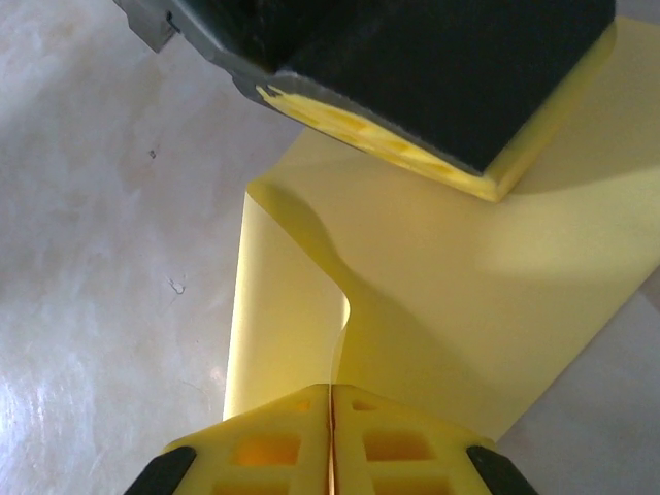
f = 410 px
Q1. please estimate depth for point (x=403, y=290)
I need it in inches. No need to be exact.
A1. 4 in

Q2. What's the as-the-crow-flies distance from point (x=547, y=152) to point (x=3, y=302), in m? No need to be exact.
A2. 0.20 m

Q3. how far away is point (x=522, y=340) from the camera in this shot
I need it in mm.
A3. 95 mm

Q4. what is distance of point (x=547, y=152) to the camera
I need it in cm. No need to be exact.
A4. 10 cm

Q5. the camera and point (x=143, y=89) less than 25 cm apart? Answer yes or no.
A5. Yes

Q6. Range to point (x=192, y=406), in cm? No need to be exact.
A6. 12 cm

